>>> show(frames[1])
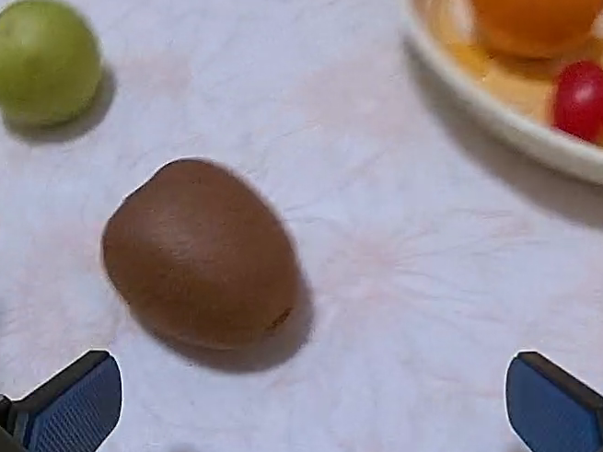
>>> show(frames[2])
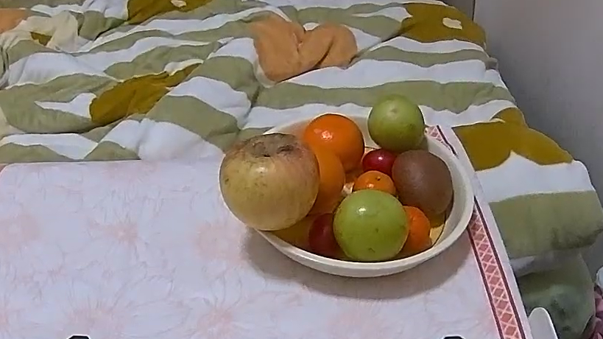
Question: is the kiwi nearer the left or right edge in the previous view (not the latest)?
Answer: left

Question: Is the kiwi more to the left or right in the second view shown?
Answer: right

